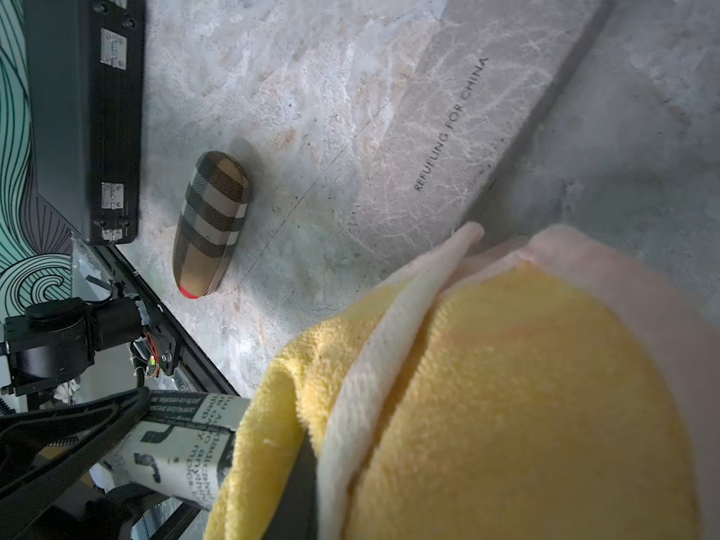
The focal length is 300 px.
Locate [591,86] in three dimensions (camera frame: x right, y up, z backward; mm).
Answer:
(119, 88, -164)

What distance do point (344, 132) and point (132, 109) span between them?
0.334 m

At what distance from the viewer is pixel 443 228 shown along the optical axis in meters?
0.178

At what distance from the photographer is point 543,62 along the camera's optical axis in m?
0.145

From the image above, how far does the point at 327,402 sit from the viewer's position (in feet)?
0.251

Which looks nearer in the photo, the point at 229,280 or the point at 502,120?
the point at 502,120

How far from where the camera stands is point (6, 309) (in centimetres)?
57.5

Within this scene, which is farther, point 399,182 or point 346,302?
point 346,302

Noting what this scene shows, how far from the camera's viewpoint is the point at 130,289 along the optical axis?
0.461 meters

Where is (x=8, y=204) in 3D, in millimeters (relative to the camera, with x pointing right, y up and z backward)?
(-639, 110, -506)

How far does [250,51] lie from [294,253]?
18.3 cm

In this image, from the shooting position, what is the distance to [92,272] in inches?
21.60

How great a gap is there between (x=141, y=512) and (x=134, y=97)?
0.434 m

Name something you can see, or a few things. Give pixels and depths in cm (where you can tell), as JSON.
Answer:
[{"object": "fluffy yellow cloth", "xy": [509, 396]}, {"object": "tan plaid oval case", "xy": [210, 224], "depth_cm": 29.0}, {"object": "black hard box", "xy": [87, 117], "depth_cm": 34.5}]

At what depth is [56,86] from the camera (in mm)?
364

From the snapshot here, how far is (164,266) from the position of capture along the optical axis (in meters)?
0.417

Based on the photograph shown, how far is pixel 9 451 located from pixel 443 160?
23.9 cm
